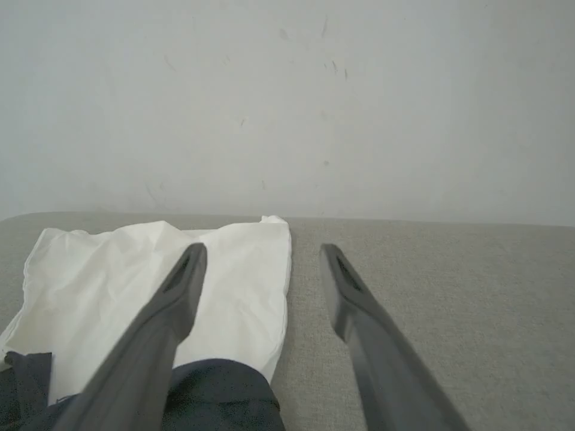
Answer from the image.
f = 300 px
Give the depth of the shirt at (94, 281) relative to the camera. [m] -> 0.321 m
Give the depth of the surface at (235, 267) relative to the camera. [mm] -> 340 mm
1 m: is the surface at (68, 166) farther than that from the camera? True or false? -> false
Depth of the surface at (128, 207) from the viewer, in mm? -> 683 mm
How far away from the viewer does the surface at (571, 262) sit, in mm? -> 370 mm
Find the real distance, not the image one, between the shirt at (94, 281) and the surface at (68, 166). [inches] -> 18.3 in
